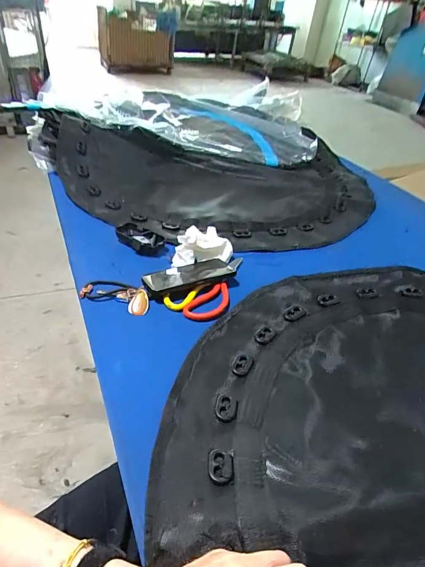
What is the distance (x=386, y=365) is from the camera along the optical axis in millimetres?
556

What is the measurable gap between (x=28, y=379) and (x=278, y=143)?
4.159 feet

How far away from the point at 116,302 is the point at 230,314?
194 millimetres

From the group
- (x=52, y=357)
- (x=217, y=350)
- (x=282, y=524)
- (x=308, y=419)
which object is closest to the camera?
(x=282, y=524)

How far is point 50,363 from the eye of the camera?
1.318 metres

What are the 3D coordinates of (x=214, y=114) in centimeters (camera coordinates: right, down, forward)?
(-0.7, -59.8, 138.3)

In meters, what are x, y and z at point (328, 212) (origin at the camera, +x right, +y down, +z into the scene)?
(0.285, -0.169, 0.962)

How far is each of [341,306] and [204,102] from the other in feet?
3.503

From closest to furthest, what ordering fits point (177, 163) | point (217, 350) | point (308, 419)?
point (308, 419), point (217, 350), point (177, 163)

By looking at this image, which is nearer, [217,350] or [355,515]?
[355,515]

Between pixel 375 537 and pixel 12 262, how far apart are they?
2018 millimetres

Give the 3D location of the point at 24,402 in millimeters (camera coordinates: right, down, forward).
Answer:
(-686, 435, 1178)

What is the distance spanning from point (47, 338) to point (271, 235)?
3.527 feet

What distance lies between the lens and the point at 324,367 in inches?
20.77

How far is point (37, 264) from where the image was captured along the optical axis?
185.2 centimetres

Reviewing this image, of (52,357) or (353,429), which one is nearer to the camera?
(353,429)

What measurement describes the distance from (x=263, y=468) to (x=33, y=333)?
1.359 meters

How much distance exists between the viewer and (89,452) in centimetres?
105.7

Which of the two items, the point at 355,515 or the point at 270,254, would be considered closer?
the point at 355,515

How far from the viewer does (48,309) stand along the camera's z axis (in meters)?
1.569

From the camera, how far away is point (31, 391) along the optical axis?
121.7 cm

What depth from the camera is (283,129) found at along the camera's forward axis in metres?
1.317

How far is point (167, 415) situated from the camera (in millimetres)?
415
